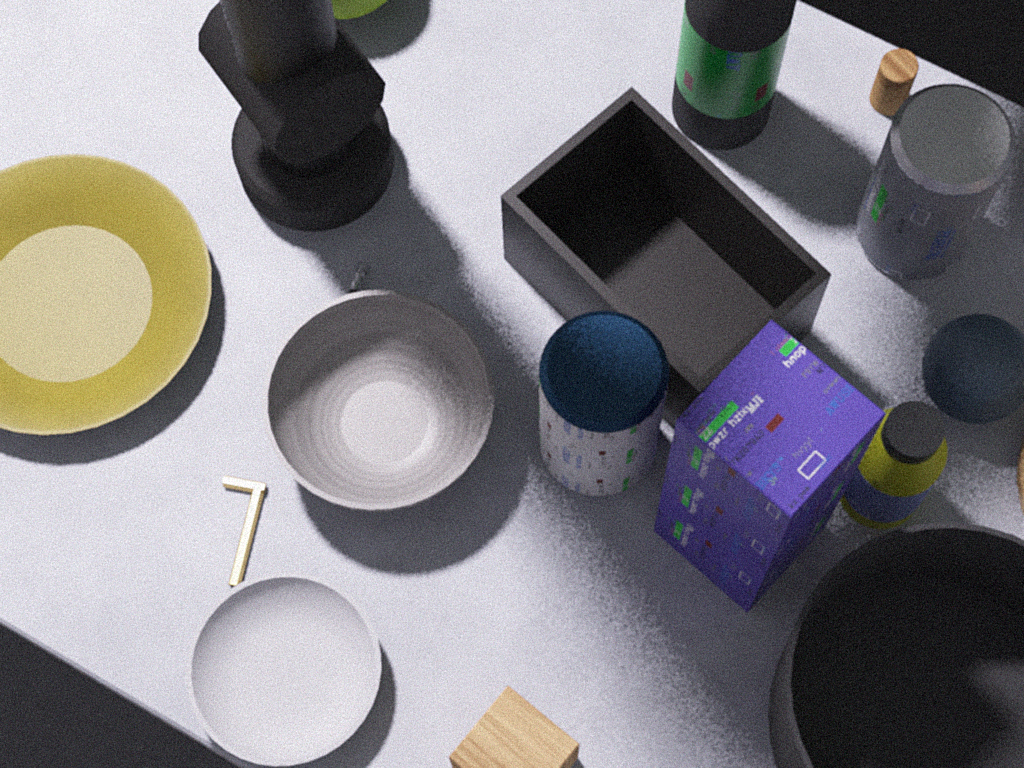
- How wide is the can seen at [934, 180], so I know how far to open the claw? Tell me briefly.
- About 2.5 inches.
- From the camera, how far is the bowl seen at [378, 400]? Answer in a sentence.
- I'd say 41.2 inches.
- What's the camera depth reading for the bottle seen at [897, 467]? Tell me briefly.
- 36.9 inches or so.
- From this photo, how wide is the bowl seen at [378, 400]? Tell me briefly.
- About 5.0 inches, judging by the image.
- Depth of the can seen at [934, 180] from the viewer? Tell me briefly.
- Somewhere near 37.6 inches.
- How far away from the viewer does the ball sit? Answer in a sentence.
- I'd estimate 38.9 inches.
